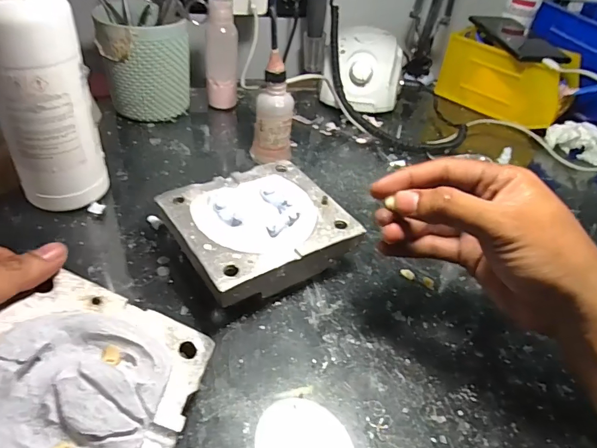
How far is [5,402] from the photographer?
196 mm

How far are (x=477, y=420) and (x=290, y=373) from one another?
123 millimetres

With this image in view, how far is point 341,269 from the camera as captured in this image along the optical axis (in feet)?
1.195

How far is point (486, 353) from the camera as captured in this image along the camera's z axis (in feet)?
1.032

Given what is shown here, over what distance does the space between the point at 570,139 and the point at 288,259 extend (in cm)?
44.1

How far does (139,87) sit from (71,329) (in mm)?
322

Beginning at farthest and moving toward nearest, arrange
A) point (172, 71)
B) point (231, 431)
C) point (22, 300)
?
point (172, 71), point (231, 431), point (22, 300)

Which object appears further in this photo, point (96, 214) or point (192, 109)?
point (192, 109)

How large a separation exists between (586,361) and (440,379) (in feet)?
0.288

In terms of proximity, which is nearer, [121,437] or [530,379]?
[121,437]

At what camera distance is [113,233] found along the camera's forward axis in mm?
366

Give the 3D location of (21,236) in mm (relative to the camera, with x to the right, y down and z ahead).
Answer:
(-225, 10, 353)

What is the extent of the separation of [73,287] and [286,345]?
140 millimetres

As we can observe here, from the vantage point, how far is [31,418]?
199 mm

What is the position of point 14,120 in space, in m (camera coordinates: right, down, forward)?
(-0.207, -0.075, 0.317)

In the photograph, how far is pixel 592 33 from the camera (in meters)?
0.610

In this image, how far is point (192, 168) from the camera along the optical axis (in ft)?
1.479

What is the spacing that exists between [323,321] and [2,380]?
0.642 feet

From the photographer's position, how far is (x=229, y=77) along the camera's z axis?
1.736 feet

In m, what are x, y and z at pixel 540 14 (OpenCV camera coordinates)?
(0.385, -0.333, 0.692)

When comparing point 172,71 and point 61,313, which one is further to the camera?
point 172,71

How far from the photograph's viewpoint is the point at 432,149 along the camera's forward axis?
0.516 m

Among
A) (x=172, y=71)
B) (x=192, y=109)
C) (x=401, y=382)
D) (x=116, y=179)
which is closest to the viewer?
(x=401, y=382)
